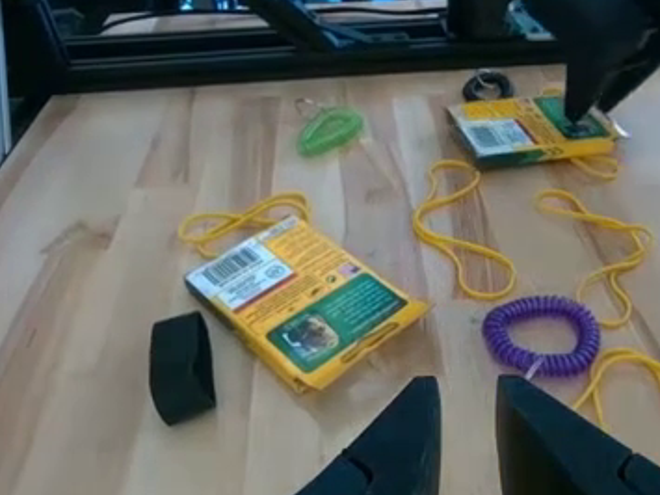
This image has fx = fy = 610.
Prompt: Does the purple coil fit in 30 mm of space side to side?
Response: No.

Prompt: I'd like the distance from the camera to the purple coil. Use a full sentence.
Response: The purple coil sits 272 mm from the camera.

